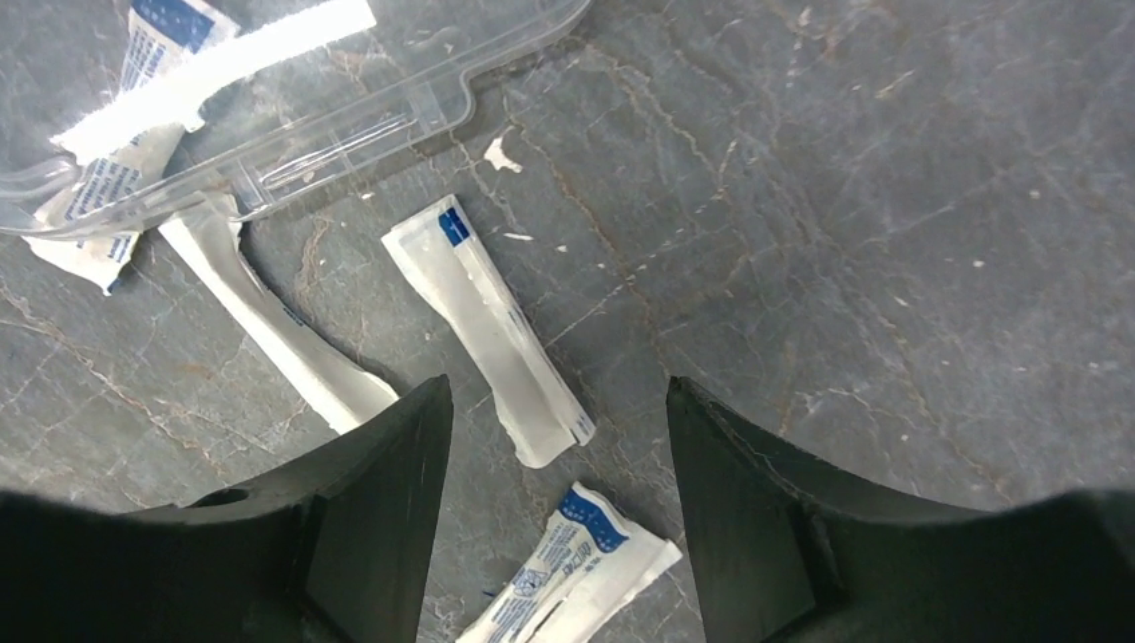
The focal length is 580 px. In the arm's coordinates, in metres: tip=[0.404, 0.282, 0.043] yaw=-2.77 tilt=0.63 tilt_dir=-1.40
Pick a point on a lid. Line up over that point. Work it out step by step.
Lid: at (301, 97)
Where the gripper would land: (548, 359)
Offset right in the image ≈ -0.064 m
Offset up in the image ≈ 0.073 m
Image right, in the arm's axes = (cos(yaw), sin(yaw)) = (cos(-2.77), sin(-2.77)) = (-0.932, -0.363)
Image up, in the arm's axes = (-sin(yaw), cos(yaw)) = (0.363, -0.932)
Move = offset right * image right + offset up * image up = -0.064 * (-0.932, -0.363) + 0.073 * (0.363, -0.932) = (0.086, -0.045) m
Target = tip + move = (0.404, 0.282) + (0.086, -0.045) = (0.490, 0.237) m
Distance to move = sqrt(0.086^2 + (-0.045)^2) = 0.097 m
Lined up before the move (within 0.02 m)? 0.097 >= 0.02, so no
